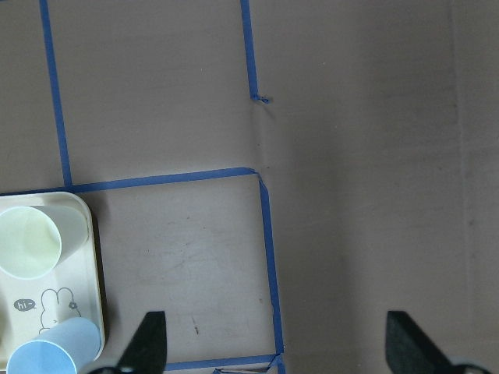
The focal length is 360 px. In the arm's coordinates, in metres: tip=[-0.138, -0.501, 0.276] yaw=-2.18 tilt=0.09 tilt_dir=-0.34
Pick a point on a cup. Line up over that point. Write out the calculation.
Cup: at (39, 235)
Spot straight below the gripper: (269, 228)
Error right in the image ≈ -0.290 m
Error up in the image ≈ -0.004 m
Image right, in the arm's axes = (cos(yaw), sin(yaw)) = (cos(-2.18), sin(-2.18)) = (-0.572, -0.820)
Image up, in the arm's axes = (-sin(yaw), cos(yaw)) = (0.820, -0.572)
Move = error right × image right + error up × image up = -0.290 × (-0.572, -0.820) + (-0.004) × (0.820, -0.572) = (0.163, 0.240) m
Target = tip + move = (-0.138, -0.501) + (0.163, 0.240) = (0.025, -0.261) m
Length of the move = √(0.163² + 0.240²) = 0.290 m
Lined up before moving (within 0.02 m)? 0.290 ≥ 0.02, so no
